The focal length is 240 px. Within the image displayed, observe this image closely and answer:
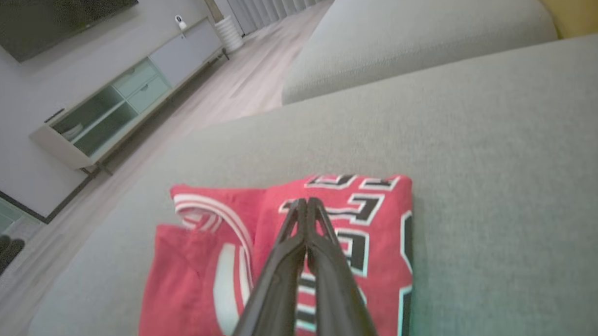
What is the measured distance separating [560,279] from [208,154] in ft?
1.389

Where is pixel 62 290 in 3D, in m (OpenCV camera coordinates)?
(-0.354, 0.182, 0.338)

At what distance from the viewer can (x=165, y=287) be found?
122mm

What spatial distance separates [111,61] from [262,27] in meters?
2.332

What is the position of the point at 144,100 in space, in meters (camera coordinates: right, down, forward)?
(-1.330, -0.583, 2.121)

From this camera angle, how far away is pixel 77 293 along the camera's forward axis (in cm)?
31.1

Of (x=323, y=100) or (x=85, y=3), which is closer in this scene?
(x=323, y=100)

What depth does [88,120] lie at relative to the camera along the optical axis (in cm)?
180.5

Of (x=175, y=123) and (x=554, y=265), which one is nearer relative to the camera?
(x=554, y=265)

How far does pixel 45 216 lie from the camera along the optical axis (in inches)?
62.29

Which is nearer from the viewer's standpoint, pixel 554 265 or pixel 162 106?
pixel 554 265

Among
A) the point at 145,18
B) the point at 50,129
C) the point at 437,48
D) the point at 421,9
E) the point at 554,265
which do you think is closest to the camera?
the point at 554,265

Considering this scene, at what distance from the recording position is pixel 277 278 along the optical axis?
0.065 meters

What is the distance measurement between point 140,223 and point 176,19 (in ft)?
10.433

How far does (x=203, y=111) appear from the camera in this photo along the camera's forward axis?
77.90 inches

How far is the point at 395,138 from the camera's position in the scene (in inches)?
9.24

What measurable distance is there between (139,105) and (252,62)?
109.2 cm

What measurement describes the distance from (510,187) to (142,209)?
45.8 centimetres

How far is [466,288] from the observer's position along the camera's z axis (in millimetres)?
126

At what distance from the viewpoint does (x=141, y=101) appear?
209.8 centimetres

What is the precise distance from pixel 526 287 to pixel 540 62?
0.240m

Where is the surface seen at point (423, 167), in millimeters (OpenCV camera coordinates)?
(101, 0, 194)

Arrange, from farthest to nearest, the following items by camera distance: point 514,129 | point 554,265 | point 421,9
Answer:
point 421,9 → point 514,129 → point 554,265
